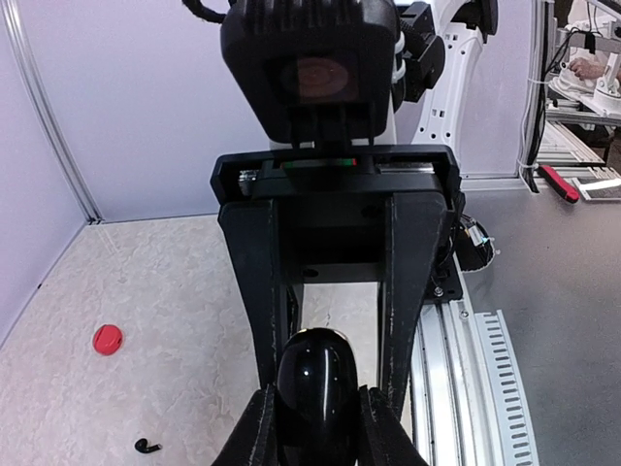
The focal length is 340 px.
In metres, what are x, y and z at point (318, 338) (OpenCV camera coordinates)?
(0.002, 0.026, 0.082)

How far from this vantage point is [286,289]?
0.118m

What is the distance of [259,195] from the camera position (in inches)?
4.78

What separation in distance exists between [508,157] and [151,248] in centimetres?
72.3

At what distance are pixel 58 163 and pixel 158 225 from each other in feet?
1.091

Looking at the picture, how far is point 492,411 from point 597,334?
0.632 ft

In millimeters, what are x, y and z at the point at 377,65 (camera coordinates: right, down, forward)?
(14, -35, 65)

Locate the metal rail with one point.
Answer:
(466, 389)

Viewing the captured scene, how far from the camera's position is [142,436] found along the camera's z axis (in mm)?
322

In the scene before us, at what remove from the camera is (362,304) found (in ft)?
1.448

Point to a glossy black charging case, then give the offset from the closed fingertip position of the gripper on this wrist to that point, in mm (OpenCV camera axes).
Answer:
[315, 383], offset (0, -16, -19)

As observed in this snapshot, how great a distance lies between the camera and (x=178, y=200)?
74.0 cm

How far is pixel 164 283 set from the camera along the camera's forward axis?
52.4 centimetres

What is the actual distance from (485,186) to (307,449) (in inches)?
25.39

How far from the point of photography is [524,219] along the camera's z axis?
0.513 metres

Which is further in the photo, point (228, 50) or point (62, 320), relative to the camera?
point (62, 320)

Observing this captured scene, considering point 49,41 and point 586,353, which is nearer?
point 586,353

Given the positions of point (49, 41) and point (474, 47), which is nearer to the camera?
point (474, 47)

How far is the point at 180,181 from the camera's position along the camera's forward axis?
0.705 m
